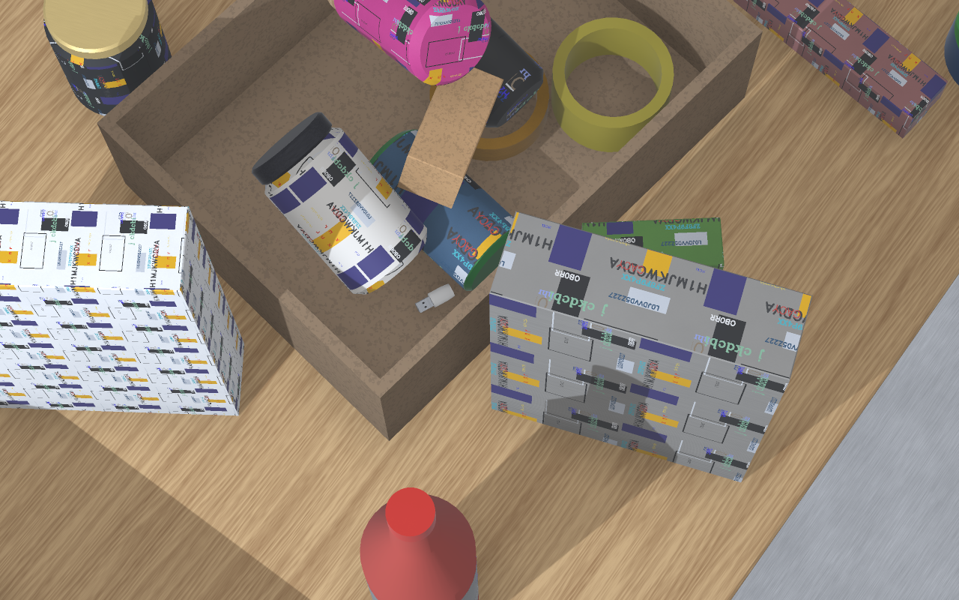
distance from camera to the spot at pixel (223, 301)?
1.45 m

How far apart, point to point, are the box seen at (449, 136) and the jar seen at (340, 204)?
0.09 m

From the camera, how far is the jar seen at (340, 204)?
1.47 m

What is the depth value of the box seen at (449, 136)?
1.48 m

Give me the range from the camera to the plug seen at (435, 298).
1.56 m

